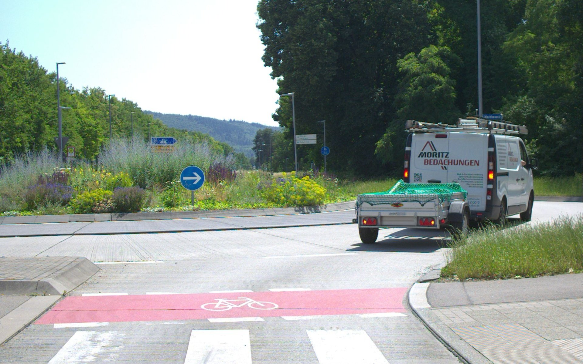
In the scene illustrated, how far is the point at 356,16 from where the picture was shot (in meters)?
69.6

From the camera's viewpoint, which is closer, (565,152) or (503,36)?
(565,152)

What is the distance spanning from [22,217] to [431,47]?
4887 cm

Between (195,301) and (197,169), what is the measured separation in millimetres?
14177

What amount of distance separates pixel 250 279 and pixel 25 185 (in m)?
12.9

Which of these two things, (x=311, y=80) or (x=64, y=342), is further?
(x=311, y=80)

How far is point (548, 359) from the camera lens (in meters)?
7.55

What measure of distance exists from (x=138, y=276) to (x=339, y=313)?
13.1 ft

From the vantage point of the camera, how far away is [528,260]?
505 inches

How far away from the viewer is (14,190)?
80.4 ft

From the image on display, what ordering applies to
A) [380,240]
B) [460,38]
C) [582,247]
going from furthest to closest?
[460,38]
[380,240]
[582,247]

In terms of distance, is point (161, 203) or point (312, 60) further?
point (312, 60)

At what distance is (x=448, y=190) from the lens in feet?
58.7

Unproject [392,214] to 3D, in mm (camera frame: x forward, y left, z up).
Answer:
(16679, -1646, -572)

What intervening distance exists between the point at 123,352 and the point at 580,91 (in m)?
47.5

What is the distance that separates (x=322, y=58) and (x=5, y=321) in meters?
61.9

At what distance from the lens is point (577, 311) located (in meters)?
9.79

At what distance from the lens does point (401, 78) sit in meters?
74.7

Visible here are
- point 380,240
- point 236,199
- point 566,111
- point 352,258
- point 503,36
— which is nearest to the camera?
point 352,258

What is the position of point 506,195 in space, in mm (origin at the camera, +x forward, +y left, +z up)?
(19837, -4141, -321)

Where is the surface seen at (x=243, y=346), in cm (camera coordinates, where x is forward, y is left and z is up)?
(852, 38, -137)

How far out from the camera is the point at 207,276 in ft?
44.6

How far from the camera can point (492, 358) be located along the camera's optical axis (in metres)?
7.79
